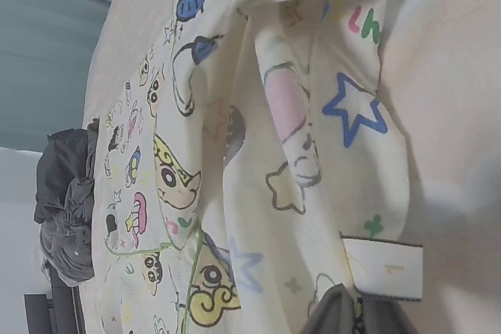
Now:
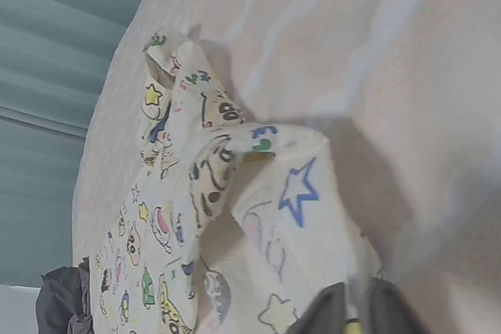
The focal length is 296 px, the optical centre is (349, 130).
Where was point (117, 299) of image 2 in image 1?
[125, 157]
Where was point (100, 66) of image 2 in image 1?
out of view
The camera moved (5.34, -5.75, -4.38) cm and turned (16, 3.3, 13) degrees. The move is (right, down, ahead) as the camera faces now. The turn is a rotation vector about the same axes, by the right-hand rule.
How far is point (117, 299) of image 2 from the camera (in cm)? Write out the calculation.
In image 1: (125, 157)
Lens distortion: too large to triangulate
Depth by eye ≈ 31.5 cm
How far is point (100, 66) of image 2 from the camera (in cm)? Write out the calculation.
In image 1: out of view, so can't triangulate
Depth by eye ≈ 114.7 cm
